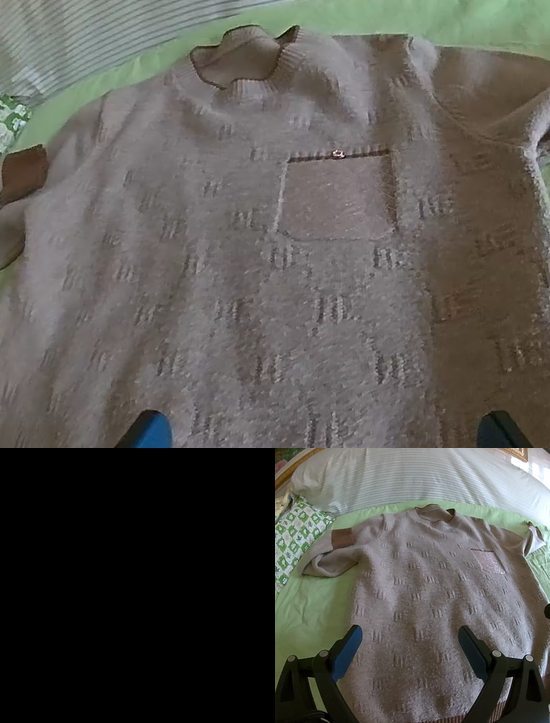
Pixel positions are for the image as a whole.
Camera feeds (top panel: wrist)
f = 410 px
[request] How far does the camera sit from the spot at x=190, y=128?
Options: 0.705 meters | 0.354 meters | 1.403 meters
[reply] 0.354 meters
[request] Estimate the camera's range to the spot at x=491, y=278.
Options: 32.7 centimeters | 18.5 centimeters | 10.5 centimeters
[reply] 18.5 centimeters
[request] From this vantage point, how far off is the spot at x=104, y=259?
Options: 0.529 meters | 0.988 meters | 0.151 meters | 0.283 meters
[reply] 0.283 meters
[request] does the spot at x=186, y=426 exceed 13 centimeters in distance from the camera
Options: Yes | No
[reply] Yes
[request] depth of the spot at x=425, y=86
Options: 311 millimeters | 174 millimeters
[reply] 311 millimeters
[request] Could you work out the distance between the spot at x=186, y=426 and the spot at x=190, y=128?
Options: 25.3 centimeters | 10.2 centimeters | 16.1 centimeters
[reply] 25.3 centimeters
